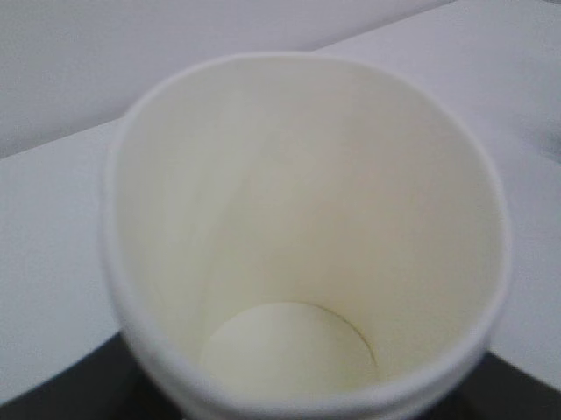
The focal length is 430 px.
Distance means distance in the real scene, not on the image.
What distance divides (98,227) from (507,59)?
45.2 cm

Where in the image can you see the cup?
[306, 235]

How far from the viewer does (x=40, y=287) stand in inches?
10.48

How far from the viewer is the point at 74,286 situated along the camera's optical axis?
0.265 metres

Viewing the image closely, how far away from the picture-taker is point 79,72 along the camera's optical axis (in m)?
0.390

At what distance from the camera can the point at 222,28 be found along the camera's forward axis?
1.480 ft

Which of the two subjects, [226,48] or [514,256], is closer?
[514,256]

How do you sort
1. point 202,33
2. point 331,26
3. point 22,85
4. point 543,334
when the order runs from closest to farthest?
point 543,334, point 22,85, point 202,33, point 331,26

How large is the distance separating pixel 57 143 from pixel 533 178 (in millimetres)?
394

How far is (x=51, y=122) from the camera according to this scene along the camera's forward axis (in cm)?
40.1

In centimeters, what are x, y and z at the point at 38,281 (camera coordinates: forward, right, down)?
(27.0, -15.0, 5.3)

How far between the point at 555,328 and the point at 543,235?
0.233ft

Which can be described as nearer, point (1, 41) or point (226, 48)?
point (1, 41)

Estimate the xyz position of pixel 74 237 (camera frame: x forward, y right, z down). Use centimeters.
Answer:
(29.8, -14.1, 2.9)

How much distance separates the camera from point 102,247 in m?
0.289

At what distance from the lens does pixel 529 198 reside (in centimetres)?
30.7

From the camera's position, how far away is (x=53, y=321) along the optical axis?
0.247 meters

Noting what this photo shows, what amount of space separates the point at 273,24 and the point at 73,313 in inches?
14.56
